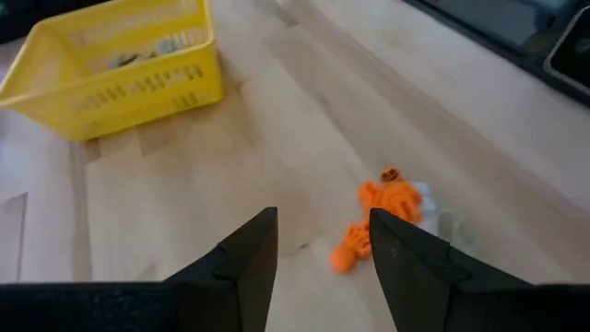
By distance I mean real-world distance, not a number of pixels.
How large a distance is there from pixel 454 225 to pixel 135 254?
179 millimetres

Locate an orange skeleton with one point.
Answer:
(383, 204)

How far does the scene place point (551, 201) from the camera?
0.521 ft

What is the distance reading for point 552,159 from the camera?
0.173 m

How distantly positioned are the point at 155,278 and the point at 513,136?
0.231m

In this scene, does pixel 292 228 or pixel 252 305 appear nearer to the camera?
pixel 252 305

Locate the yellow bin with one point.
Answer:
[121,64]

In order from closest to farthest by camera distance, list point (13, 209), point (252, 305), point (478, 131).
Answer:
point (252, 305) → point (478, 131) → point (13, 209)

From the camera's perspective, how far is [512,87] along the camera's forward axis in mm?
208

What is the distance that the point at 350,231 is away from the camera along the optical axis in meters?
0.160

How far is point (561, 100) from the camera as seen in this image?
19.4 cm

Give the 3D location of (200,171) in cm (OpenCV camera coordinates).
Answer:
(-6.7, 0.2, 20.7)

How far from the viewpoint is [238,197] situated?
191 millimetres

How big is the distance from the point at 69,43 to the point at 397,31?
11.56 inches

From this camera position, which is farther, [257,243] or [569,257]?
[569,257]

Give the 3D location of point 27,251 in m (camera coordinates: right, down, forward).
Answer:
(-0.175, 0.053, 0.192)

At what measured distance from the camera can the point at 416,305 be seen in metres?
0.073

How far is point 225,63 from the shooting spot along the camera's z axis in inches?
10.86

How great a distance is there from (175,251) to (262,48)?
0.197 metres
